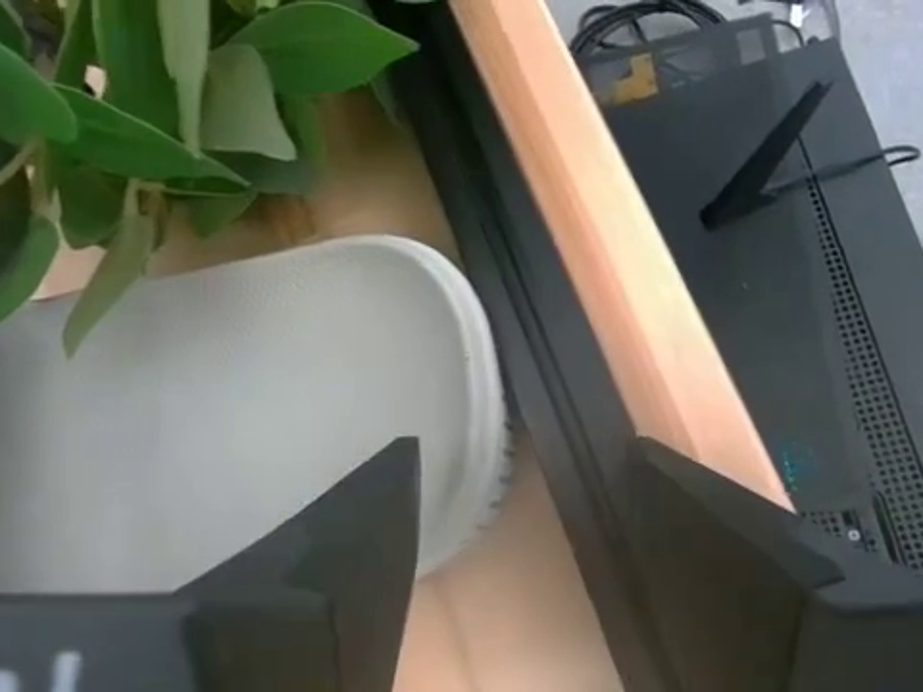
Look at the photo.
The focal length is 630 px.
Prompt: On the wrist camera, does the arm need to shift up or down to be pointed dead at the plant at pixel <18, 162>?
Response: up

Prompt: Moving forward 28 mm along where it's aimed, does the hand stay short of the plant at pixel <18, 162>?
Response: nope

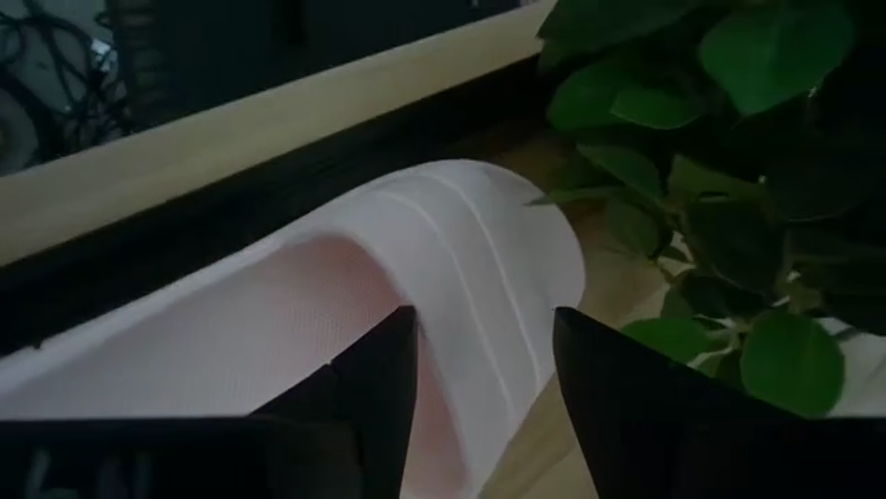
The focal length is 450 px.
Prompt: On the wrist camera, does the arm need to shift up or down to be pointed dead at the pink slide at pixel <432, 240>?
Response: up

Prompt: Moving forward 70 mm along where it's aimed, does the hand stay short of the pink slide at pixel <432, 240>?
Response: nope

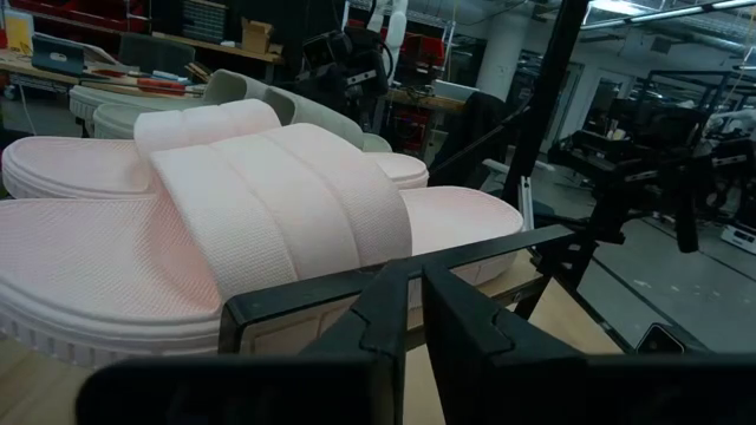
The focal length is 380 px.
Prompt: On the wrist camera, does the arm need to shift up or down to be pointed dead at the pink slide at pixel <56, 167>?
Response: up

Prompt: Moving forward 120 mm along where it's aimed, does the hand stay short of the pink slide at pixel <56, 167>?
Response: nope

